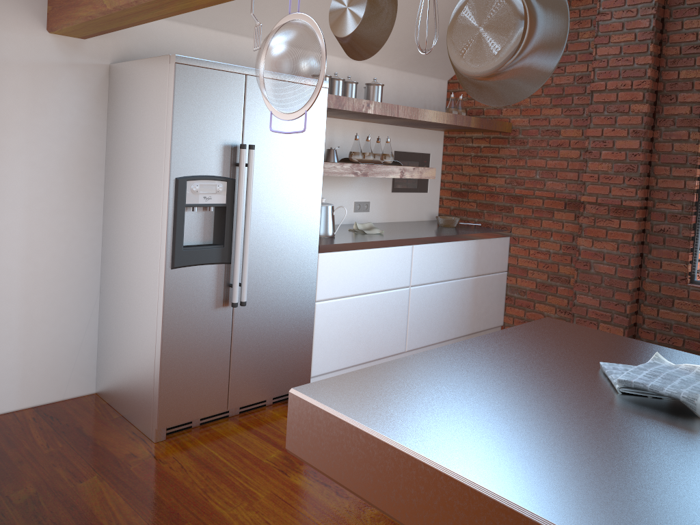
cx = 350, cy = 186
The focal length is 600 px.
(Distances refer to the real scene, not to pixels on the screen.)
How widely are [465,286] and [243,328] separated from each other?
75.2 inches

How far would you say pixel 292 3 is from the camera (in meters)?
3.62

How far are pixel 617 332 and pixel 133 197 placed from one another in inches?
124

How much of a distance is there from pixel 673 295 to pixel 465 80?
343cm

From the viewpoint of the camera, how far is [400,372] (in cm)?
132

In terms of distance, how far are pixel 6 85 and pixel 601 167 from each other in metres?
3.56

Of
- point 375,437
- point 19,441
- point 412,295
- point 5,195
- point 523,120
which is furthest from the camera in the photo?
point 523,120

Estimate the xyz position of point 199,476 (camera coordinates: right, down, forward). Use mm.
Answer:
(-626, 1207, 2509)

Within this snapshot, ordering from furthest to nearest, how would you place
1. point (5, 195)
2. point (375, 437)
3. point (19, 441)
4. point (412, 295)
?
point (412, 295)
point (5, 195)
point (19, 441)
point (375, 437)

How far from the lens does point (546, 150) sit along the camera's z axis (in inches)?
178

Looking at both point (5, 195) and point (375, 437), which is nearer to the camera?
point (375, 437)

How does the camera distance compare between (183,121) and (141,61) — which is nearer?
(183,121)

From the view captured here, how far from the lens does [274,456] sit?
271 cm

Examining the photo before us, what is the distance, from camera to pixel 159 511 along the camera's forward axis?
2248 millimetres

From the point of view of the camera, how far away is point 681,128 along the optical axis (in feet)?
12.6

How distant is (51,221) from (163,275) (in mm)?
773

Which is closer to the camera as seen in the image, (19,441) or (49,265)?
(19,441)

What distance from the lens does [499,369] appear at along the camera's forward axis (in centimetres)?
138

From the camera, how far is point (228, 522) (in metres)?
2.21

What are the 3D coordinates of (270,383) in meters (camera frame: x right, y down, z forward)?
(-0.42, 1.04, 3.17)

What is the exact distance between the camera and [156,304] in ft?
9.05

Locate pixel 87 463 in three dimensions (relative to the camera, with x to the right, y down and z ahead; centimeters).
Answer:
(-111, 117, 255)

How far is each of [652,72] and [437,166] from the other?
72.7 inches
